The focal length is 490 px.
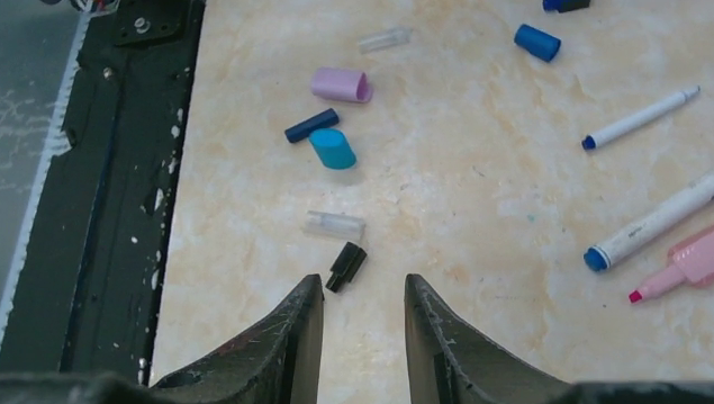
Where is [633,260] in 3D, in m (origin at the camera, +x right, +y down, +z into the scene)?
(0.165, 0.035, 0.281)

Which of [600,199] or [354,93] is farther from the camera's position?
[354,93]

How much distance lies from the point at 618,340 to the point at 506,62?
0.683ft

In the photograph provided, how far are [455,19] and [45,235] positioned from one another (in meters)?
0.365

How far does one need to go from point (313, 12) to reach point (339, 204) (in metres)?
0.187

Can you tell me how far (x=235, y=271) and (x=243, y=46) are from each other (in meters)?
0.204

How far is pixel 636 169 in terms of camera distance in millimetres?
303

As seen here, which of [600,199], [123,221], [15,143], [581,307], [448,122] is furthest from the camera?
[15,143]

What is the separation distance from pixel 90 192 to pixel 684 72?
448 millimetres

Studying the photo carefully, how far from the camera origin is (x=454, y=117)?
35.1 centimetres

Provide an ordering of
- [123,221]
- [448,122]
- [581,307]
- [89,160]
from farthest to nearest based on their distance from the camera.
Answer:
1. [89,160]
2. [123,221]
3. [448,122]
4. [581,307]

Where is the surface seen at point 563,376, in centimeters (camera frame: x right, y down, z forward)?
(11.7, 9.8, 26.4)

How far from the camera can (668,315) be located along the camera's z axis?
0.867ft

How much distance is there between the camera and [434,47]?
38.1 cm

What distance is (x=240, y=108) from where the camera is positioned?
1.321ft

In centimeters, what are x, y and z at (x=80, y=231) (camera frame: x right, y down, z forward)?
(-21.3, 2.3, 38.1)

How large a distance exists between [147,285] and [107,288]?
0.032 metres

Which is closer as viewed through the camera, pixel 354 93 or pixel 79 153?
pixel 354 93

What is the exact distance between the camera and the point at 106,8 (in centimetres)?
48.9

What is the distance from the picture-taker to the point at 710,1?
0.341 metres

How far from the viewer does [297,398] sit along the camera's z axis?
9.3 cm

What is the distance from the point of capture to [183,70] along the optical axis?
43.4 cm

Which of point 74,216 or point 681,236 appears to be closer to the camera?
point 681,236
